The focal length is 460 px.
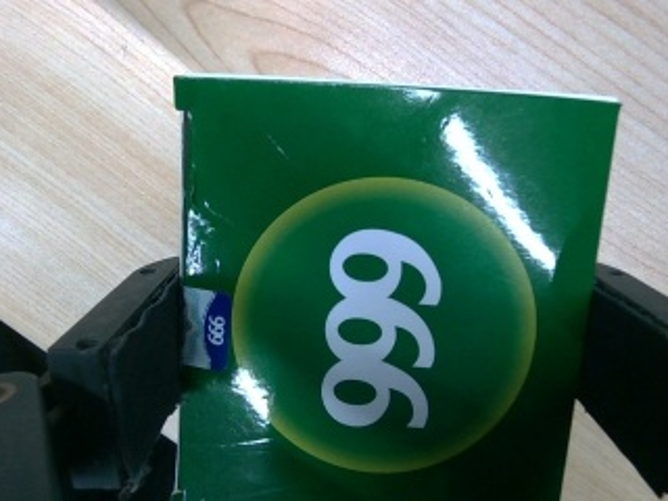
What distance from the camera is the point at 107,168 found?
0.521ft

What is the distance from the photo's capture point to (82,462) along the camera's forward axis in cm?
6.5

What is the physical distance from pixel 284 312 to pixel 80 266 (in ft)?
0.400

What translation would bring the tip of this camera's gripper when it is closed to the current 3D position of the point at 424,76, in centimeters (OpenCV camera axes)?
(2.2, -6.3, 3.6)

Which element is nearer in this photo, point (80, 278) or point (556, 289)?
point (556, 289)

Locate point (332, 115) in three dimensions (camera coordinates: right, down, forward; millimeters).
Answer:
(0, -21, 70)

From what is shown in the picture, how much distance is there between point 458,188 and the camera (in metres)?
0.071

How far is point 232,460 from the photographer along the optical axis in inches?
3.20

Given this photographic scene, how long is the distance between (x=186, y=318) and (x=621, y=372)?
0.074 metres

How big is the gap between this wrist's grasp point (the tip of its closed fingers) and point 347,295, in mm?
37

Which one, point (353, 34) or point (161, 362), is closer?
point (161, 362)

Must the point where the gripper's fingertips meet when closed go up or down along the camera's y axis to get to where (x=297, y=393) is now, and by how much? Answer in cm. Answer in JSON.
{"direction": "down", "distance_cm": 1.8}

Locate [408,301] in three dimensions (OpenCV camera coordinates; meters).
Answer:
(0.012, 0.008, 0.075)

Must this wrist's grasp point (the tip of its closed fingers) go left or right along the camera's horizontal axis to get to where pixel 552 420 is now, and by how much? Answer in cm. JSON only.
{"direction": "right", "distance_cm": 3.0}

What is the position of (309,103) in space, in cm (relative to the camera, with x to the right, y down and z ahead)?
(-0.4, -2.3, 7.0)

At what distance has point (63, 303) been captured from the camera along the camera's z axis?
0.167 metres

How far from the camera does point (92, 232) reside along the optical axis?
0.162 meters

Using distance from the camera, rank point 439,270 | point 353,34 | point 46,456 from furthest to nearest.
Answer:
point 353,34, point 439,270, point 46,456

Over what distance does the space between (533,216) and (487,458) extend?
43 millimetres

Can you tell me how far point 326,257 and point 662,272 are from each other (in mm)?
136

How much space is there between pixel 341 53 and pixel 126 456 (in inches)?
5.12

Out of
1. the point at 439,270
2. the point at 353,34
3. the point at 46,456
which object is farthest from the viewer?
the point at 353,34

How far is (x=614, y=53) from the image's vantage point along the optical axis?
143 mm

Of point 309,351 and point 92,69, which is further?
point 92,69

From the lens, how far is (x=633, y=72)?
144mm

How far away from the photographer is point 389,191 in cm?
7.2

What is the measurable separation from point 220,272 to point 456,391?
0.045 meters
